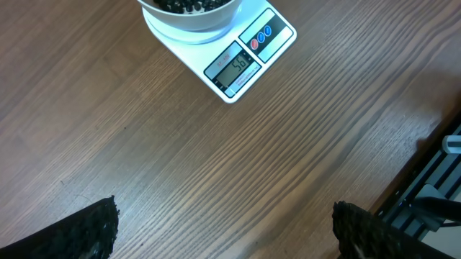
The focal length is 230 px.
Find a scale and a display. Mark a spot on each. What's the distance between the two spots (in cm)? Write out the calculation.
Scale: pixel (229, 53), depth ≈ 32.8 cm
Display: pixel (235, 67), depth ≈ 32.8 cm
Offset across the image ≈ 2.2 cm
Depth offset = 32.8 − 32.8 = 0.0 cm
Distance = √(offset across the image² + depth offset²) = √(2.2² + 0.0²) = 2.2 cm
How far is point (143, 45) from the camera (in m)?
0.346
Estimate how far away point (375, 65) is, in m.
0.352
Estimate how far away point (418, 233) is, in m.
0.324
